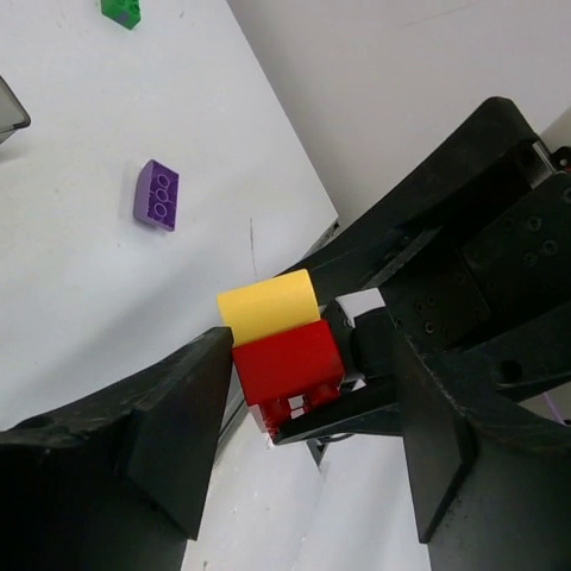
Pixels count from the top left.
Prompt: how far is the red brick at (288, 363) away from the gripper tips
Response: 1.1 centimeters

